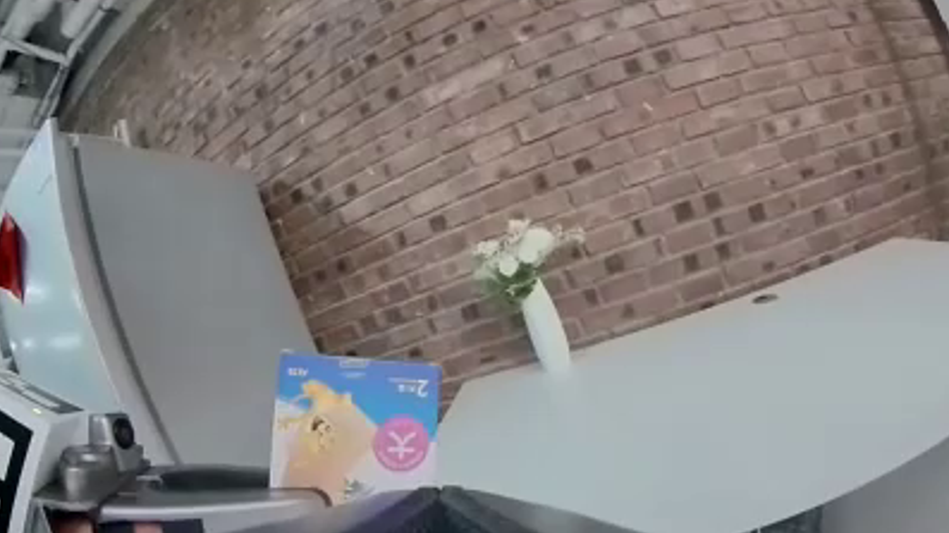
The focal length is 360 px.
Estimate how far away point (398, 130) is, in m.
0.816
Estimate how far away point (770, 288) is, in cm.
65.9
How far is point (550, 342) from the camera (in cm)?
73.9
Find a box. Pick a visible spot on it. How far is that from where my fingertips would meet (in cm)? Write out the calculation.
Where the fingertips would meet: at (422, 492), depth ≈ 10.7 cm
Box: at (354, 424), depth ≈ 18.4 cm
Forward = object depth − fingertip depth = 18.4 − 10.7 = 7.7 cm
Right of the fingertips ≈ -4.0 cm
Down from the fingertips ≈ 0.1 cm
Straight-line distance = √(forward² + right² + down²) = √(7.7² + (-4.0)² + 0.1²) = 8.7 cm
